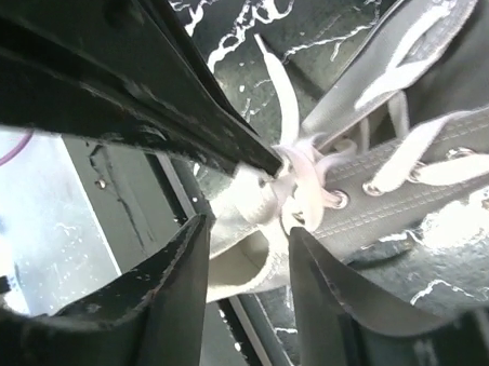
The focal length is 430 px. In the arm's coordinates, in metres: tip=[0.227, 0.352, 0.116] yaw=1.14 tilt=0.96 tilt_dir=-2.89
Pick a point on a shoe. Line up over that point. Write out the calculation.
Shoe: at (451, 105)
Where the gripper would land: (301, 214)
Error right in the picture: about 0.048 m
Error up in the picture: about 0.044 m
Picture right, in the arm's axes = (cos(yaw), sin(yaw)) = (cos(1.14), sin(1.14)) = (0.418, 0.909)
Picture up, in the arm's axes = (-sin(yaw), cos(yaw)) = (-0.909, 0.418)
Move = error right * picture right + error up * picture up = 0.048 * (0.418, 0.909) + 0.044 * (-0.909, 0.418) = (-0.020, 0.062) m
Goal = tip + move = (0.227, 0.352) + (-0.020, 0.062) = (0.207, 0.414) m
Distance to move = sqrt((-0.020)^2 + 0.062^2) = 0.065 m
Already lined up (within 0.02 m)? 0.065 >= 0.02, so no
